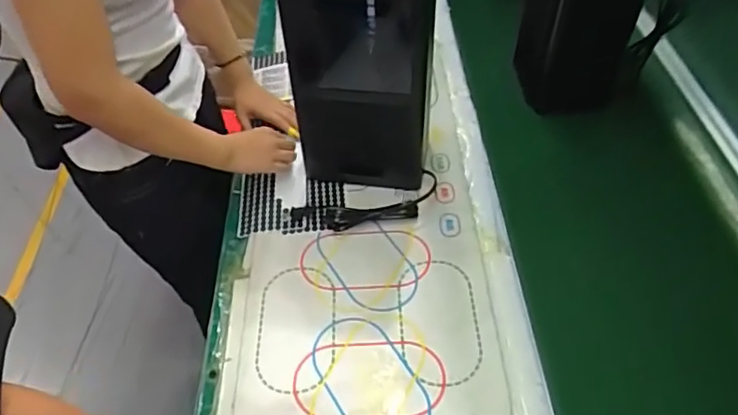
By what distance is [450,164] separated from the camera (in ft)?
3.166

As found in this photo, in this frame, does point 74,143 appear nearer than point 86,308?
Yes

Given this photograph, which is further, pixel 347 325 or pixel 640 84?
pixel 640 84

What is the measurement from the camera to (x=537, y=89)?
1.099m

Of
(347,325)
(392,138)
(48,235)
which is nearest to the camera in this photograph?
(347,325)

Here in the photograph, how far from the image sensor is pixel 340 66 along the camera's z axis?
119.2 centimetres

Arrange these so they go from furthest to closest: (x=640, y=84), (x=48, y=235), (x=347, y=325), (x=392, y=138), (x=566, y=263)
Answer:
(x=48, y=235)
(x=566, y=263)
(x=640, y=84)
(x=392, y=138)
(x=347, y=325)

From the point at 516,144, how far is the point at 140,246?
72.9cm

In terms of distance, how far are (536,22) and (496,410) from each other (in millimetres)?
797

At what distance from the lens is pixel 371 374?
2.405 ft

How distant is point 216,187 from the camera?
87.9 centimetres

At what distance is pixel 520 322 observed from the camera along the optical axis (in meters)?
0.759

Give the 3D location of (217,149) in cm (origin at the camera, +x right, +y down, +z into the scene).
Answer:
(-22.3, -8.5, 85.1)

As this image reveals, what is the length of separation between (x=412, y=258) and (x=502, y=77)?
1.619ft

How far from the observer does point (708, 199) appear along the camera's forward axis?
103.1 cm

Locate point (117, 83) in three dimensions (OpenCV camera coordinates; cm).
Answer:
(-29.5, -14.6, 67.8)

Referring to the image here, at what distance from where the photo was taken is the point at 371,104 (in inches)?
32.37

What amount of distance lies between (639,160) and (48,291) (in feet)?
6.905

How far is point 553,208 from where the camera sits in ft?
3.862

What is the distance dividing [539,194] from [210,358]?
0.732 metres

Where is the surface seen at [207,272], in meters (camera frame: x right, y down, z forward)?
(-0.253, 0.102, 0.909)

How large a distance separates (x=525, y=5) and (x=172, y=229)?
85.1cm

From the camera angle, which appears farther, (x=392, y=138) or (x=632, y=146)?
(x=632, y=146)
